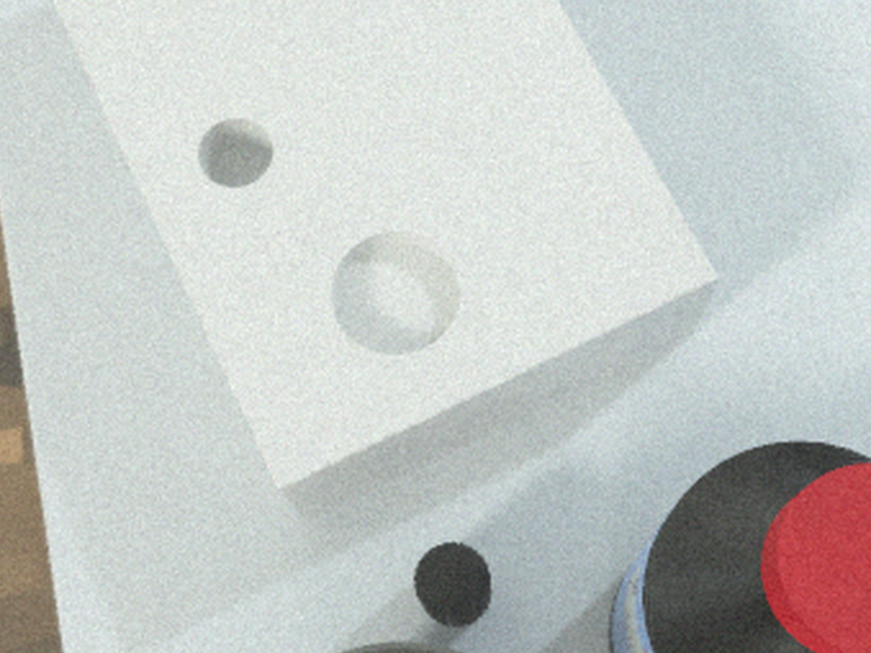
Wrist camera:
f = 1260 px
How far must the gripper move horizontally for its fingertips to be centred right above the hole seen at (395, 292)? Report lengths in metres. roughly 0.128 m
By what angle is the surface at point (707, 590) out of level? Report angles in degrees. roughly 61 degrees
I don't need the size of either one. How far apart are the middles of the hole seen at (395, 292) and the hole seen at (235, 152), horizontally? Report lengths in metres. roughly 0.057 m
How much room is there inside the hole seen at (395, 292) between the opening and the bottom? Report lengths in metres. roughly 0.008 m
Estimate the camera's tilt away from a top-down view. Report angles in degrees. roughly 19 degrees
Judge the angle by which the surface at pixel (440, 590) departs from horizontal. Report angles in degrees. roughly 0 degrees
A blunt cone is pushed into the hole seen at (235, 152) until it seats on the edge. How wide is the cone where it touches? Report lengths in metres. roughly 0.020 m
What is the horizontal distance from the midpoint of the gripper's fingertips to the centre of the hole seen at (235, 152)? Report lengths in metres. roughly 0.177 m
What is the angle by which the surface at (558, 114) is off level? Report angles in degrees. roughly 0 degrees
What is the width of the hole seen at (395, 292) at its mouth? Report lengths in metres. roughly 0.033 m
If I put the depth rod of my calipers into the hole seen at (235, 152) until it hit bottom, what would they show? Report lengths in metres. roughly 0.015 m
